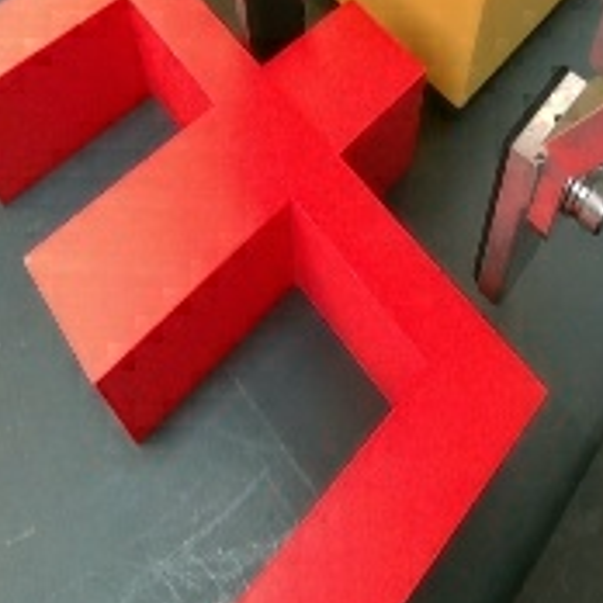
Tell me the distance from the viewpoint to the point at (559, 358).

0.140 m

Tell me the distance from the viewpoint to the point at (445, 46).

0.157 m

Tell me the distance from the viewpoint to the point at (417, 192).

0.161 m

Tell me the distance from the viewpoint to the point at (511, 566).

0.123 m

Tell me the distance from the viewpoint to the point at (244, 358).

0.144 m

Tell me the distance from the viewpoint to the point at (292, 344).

0.145 m

